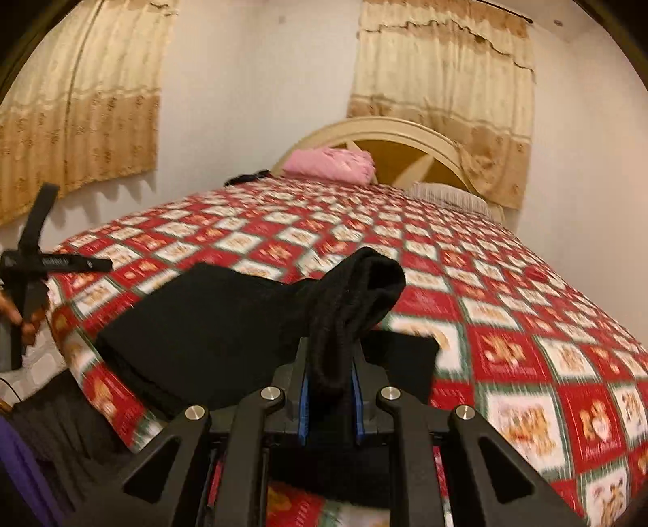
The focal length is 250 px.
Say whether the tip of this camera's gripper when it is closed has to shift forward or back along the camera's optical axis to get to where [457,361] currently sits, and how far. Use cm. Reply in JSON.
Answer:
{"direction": "forward", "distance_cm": 6.6}

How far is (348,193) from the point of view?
1222 millimetres

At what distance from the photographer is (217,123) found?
5.822ft

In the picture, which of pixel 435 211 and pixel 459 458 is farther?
pixel 435 211

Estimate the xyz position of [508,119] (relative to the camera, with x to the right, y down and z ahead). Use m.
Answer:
(1.382, -1.211, 1.210)

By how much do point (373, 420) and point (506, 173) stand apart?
206.2cm

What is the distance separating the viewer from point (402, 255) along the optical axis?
511 millimetres

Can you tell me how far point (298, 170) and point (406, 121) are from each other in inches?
36.18

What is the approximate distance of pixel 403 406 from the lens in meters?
0.068

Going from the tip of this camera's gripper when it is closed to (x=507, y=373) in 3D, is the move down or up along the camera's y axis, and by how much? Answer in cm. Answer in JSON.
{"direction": "down", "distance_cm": 5.0}

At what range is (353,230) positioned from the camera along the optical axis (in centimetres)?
64.9

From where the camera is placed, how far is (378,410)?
0.070 metres

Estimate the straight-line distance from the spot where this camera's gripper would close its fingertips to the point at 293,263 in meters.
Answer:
0.319

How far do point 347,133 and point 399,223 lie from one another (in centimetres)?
133.3

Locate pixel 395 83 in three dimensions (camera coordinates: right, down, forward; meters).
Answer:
(0.538, -1.521, 1.441)

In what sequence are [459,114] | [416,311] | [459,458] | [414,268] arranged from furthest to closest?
[459,114], [414,268], [416,311], [459,458]

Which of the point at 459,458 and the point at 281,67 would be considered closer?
the point at 459,458

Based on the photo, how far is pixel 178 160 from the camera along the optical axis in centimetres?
154.9

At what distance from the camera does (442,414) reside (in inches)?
2.55

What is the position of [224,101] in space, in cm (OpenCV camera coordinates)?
(-94.1, -163.2, 172.8)

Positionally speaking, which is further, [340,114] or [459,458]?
[340,114]

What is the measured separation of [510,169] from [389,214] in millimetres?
1380

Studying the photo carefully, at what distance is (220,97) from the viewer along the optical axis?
5.434 feet

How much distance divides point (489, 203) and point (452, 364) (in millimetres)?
1855

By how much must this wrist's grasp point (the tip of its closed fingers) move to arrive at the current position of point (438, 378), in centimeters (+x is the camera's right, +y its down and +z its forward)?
(9.1, 4.6, 5.1)

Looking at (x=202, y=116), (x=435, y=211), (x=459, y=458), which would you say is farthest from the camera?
(x=202, y=116)

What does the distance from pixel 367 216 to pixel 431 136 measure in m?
1.270
